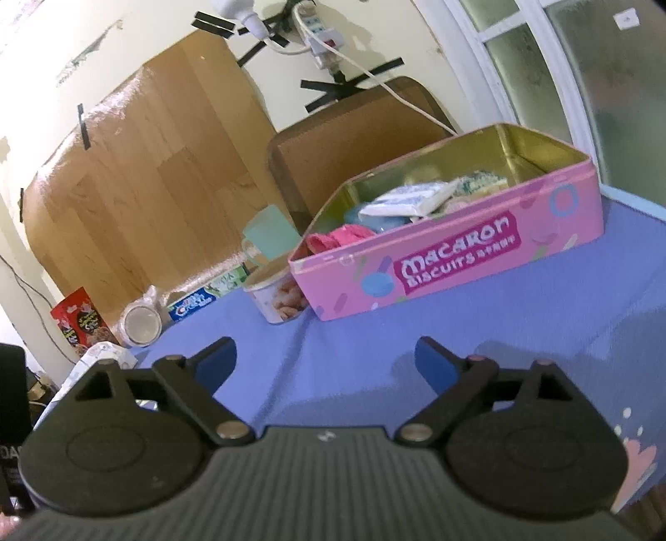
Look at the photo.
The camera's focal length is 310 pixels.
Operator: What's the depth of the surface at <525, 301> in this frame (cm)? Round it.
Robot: Approximately 19 cm.
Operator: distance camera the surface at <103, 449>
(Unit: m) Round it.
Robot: Roughly 0.04 m.
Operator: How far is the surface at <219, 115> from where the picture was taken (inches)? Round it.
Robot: About 22 in.
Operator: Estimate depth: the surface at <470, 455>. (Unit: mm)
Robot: 45 mm from the camera.
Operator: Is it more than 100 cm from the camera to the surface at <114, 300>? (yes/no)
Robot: No.
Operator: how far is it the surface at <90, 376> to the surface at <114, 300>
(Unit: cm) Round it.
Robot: My estimate is 79 cm.
